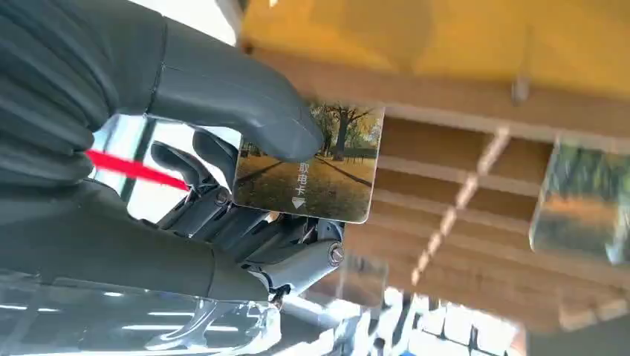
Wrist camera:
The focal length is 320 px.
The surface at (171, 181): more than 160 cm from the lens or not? No.
